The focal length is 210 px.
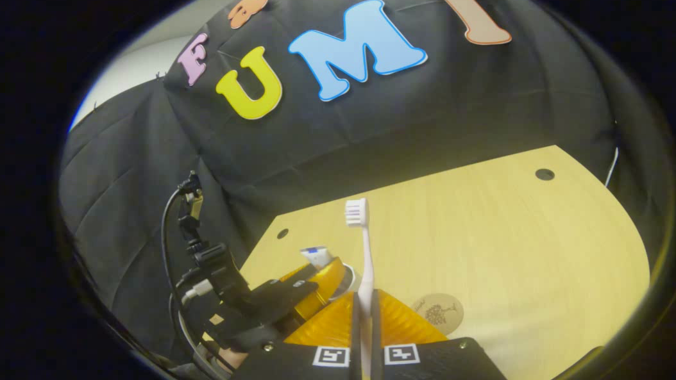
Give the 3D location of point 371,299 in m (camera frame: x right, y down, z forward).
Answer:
(0.021, 0.086, 0.123)

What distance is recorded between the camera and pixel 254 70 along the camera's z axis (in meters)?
0.620

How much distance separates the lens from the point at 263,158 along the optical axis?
83.7cm

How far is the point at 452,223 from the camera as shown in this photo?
1.282 ft

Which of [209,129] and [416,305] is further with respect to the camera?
[209,129]

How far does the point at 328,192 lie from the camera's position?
2.702 feet

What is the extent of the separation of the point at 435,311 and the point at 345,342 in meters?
0.261

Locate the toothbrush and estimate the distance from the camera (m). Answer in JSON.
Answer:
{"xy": [368, 277], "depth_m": 0.142}

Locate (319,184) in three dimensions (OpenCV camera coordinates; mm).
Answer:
(-75, -24, 818)

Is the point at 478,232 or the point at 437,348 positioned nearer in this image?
the point at 437,348

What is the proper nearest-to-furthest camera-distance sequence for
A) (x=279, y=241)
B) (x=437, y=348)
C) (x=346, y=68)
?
(x=437, y=348), (x=346, y=68), (x=279, y=241)

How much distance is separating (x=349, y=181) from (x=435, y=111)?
0.410m

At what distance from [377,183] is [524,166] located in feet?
1.627

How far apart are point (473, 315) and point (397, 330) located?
0.242 m

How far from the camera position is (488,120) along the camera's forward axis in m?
0.421

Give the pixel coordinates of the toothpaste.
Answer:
(314, 255)

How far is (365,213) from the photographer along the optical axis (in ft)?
0.528

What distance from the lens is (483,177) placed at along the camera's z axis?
1.519 ft

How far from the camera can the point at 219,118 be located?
790 mm
